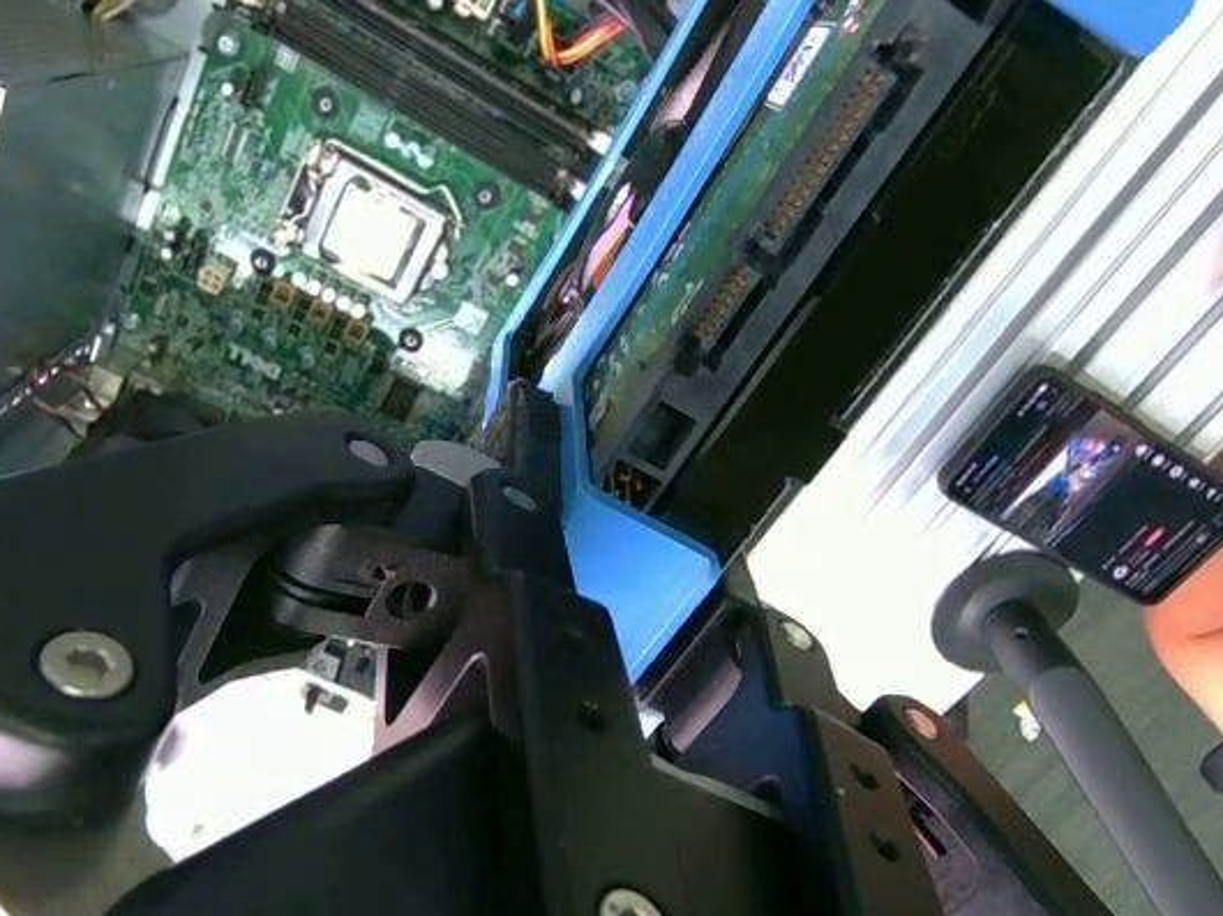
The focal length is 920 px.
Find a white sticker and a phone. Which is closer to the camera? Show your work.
White sticker: pixel (799, 56), depth ≈ 12.4 cm
Phone: pixel (1060, 469), depth ≈ 46.7 cm
Comparison: 12.4 < 46.7
Answer: white sticker
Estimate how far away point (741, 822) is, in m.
0.09
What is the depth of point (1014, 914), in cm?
9.7
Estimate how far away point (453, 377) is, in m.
0.44
